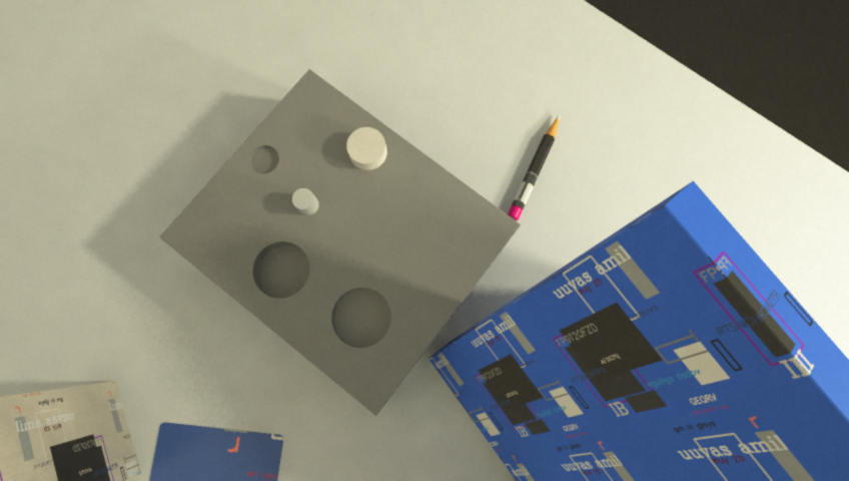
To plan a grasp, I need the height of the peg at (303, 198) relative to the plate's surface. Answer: 1.5 centimetres
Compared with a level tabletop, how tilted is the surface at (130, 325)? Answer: 0°
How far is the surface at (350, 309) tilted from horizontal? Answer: 0°
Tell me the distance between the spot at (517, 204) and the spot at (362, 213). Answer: 11.8 centimetres
